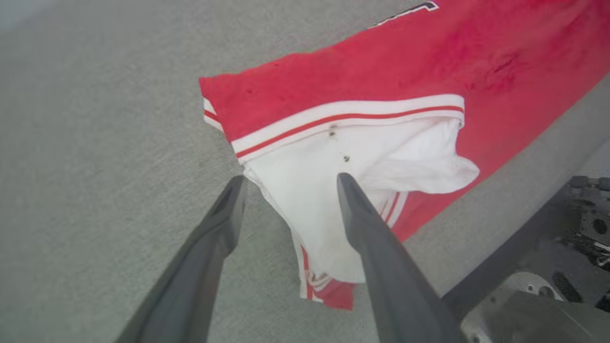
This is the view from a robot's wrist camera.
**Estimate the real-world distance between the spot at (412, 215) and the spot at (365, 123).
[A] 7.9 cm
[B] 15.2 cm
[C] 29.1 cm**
[A]

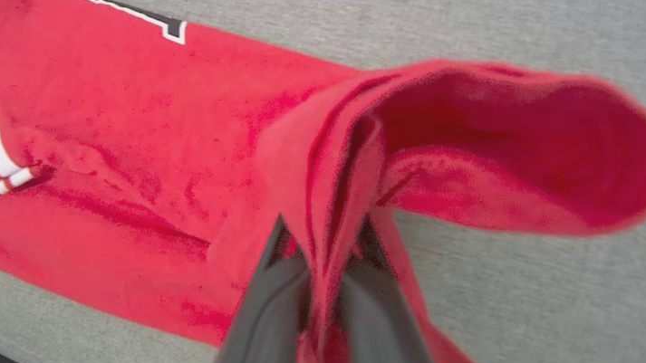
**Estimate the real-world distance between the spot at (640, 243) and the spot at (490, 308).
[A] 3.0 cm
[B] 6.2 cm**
[B]

